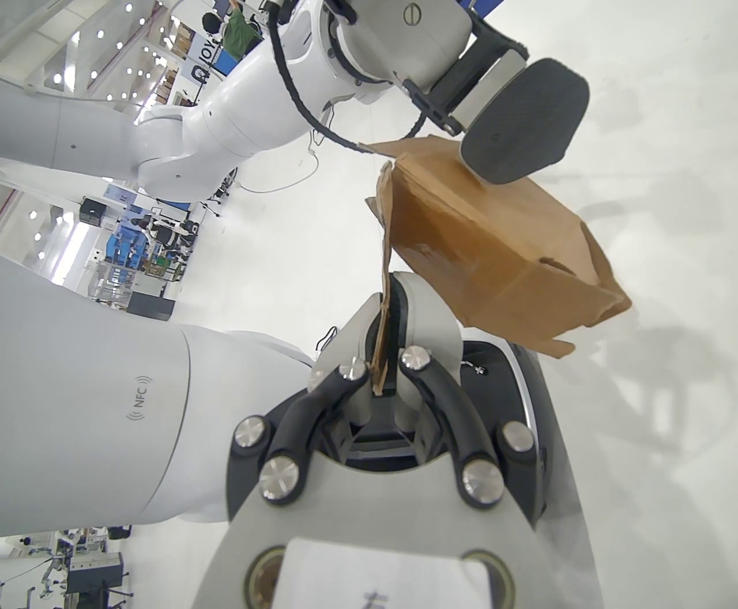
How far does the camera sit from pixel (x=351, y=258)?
Approximately 1844 mm.
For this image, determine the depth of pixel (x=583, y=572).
Approximately 207 mm.
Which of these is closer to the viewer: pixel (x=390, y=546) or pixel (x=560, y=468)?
Pixel (x=390, y=546).
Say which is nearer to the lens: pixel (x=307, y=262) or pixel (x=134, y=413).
Pixel (x=134, y=413).
